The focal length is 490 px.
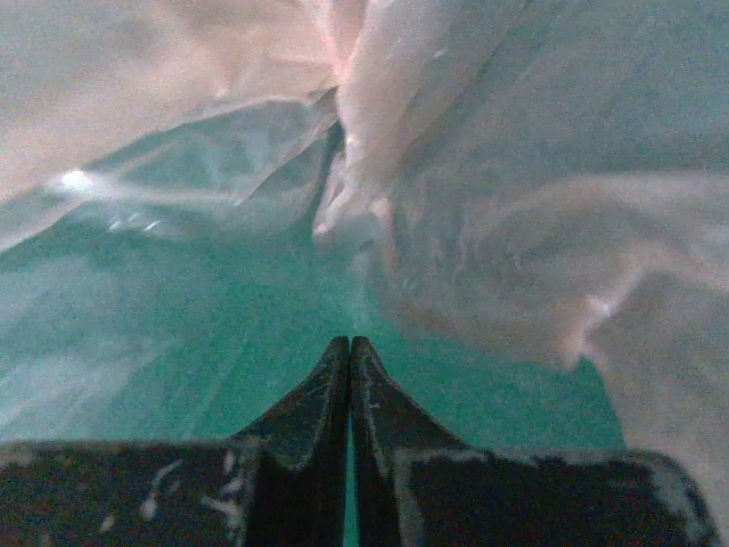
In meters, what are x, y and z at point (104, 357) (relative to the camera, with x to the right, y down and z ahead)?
(-0.098, 0.032, 0.185)

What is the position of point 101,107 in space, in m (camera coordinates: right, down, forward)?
(-0.087, -0.055, 0.162)

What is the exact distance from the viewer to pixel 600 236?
14.7 centimetres

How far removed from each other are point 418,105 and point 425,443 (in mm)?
106

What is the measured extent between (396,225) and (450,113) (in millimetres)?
38

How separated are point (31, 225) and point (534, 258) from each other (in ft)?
0.58

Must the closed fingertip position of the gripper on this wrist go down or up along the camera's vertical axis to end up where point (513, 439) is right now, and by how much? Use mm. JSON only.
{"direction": "down", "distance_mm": 34}

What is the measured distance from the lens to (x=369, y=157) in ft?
0.51

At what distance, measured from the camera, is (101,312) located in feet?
0.59

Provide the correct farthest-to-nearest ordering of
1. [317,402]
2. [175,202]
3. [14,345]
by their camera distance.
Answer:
[14,345]
[175,202]
[317,402]

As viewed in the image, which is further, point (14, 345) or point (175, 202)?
point (14, 345)

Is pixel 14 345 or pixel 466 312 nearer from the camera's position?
pixel 466 312

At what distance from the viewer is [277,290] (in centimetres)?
17.2

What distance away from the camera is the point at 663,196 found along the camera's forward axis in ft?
0.46

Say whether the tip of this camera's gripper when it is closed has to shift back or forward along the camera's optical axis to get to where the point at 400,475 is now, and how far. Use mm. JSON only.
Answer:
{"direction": "back", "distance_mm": 115}

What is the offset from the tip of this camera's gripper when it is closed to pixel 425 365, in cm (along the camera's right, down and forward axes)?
(2.5, 0.9, 1.6)

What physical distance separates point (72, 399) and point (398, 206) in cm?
14.2

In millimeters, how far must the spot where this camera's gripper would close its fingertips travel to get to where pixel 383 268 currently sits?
30

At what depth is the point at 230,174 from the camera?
0.16 metres

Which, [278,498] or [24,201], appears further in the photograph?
[24,201]

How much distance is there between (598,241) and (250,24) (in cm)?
12.1

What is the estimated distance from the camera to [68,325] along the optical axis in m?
0.18

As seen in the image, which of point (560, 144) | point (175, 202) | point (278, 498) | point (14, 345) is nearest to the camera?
point (278, 498)

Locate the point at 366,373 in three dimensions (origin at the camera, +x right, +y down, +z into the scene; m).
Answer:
(0.000, 0.022, 0.109)

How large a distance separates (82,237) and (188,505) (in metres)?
0.17

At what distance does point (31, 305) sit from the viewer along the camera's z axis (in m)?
0.18

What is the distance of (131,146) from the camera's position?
6.47 inches
